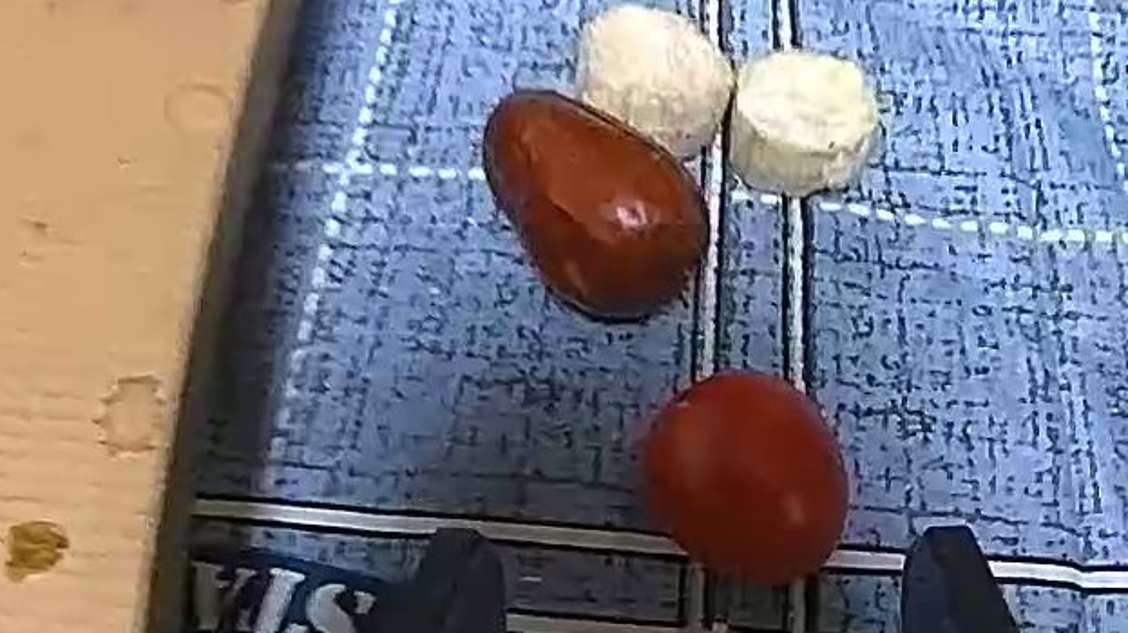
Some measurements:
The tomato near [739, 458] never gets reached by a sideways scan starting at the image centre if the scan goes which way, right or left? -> left
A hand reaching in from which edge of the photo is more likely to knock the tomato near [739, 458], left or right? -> right
